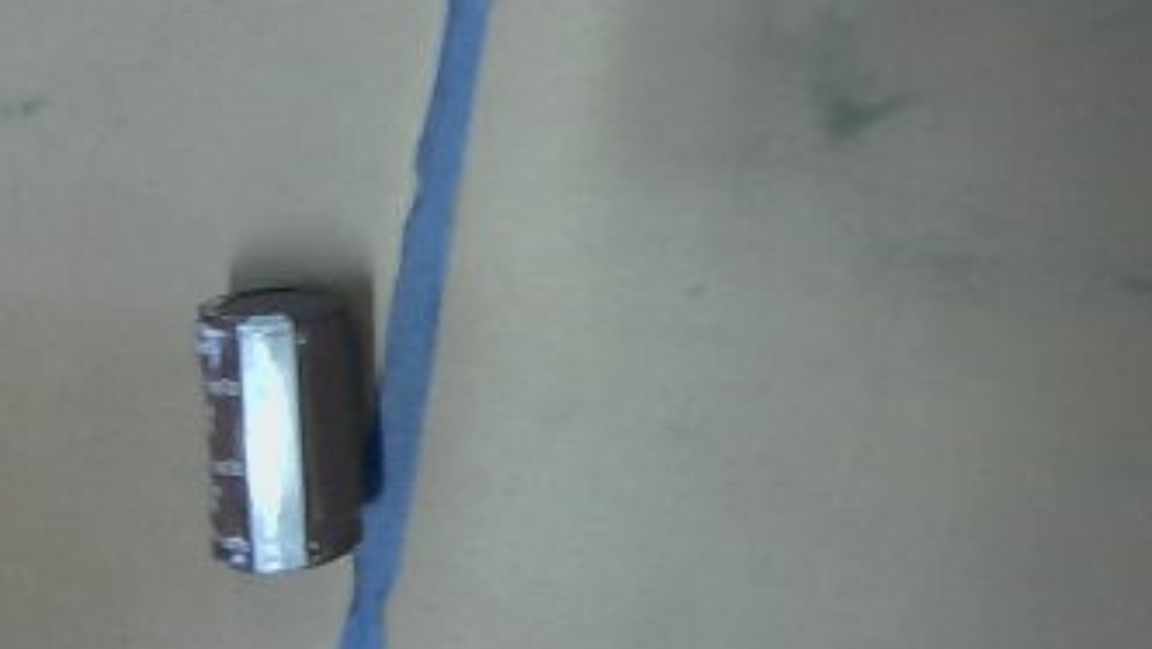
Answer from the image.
Width across the capacitor @ column 279, row 352, please.

3.2 centimetres

Can you tell how far the capacitor @ column 279, row 352 is from the camera?

32.2 centimetres

How long is the capacitor @ column 279, row 352 in reality?

5.8 centimetres

